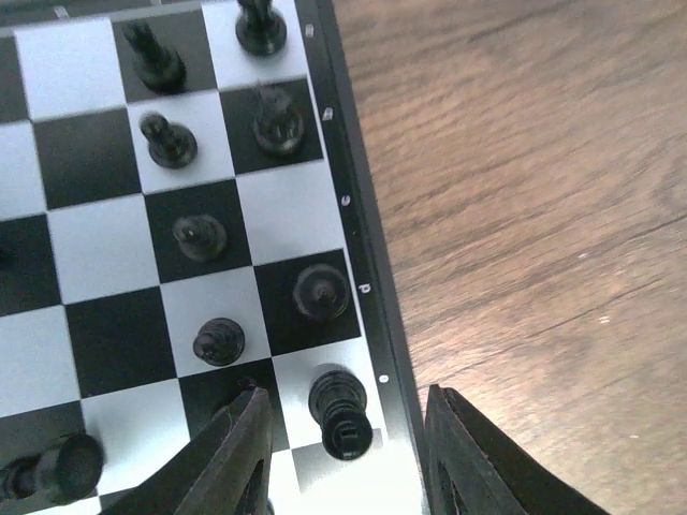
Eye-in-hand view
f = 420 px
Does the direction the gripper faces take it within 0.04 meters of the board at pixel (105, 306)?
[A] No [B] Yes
[A]
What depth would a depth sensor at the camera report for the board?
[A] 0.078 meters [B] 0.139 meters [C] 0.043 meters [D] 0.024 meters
[B]
